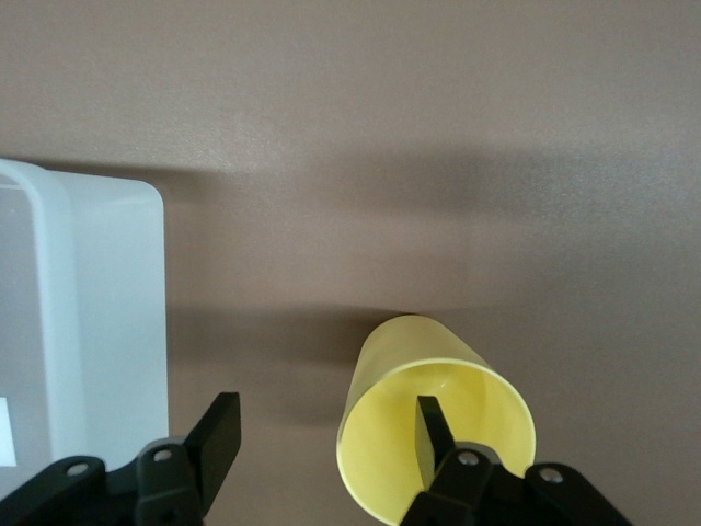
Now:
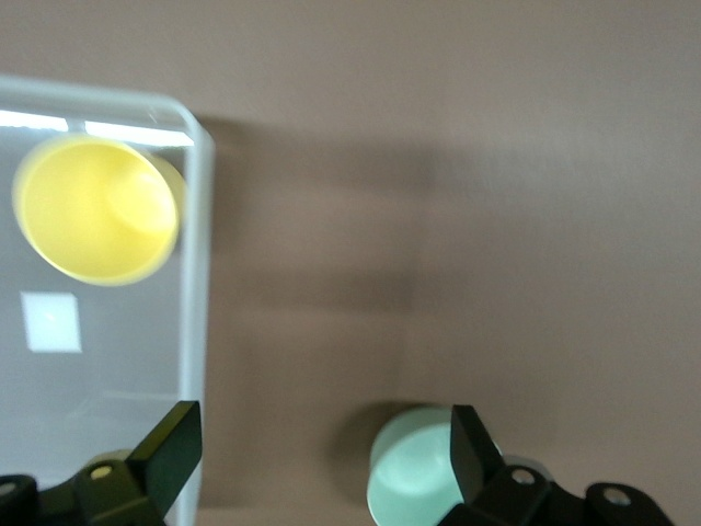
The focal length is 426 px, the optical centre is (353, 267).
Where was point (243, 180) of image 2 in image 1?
[201, 243]
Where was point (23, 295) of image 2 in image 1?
out of view
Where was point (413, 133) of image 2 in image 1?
[435, 166]
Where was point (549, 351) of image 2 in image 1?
[660, 471]
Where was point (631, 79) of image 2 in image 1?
out of view
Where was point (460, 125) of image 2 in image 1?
[506, 151]
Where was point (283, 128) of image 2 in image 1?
[249, 171]
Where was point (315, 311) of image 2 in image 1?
[309, 415]
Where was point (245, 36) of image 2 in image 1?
[192, 51]
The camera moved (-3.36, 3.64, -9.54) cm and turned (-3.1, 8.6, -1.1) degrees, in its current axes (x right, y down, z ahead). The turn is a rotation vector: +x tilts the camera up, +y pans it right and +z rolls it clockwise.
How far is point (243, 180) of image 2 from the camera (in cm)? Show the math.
Same point in image 1: (201, 243)
Lens distortion: small
With the camera's turn undone = (201, 243) rotated by (3.1, -8.6, 1.1) degrees = (124, 213)
Disparity in x = 124 - 243 = -119 px
Pixels from centre = 124 - 353 = -229 px
Depth = (focal length * move right - pixels from centre * move ahead) / disparity = (426 * (-3.36) - (-229) * (-9.54)) / (-119) = (-1431.36 - 2184.66) / (-119) = -3616.02 / (-119) = 30.4 cm
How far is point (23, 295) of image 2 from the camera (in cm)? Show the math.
Same point in image 1: out of view, so can't triangulate
Depth by eye ~ 30.4 cm
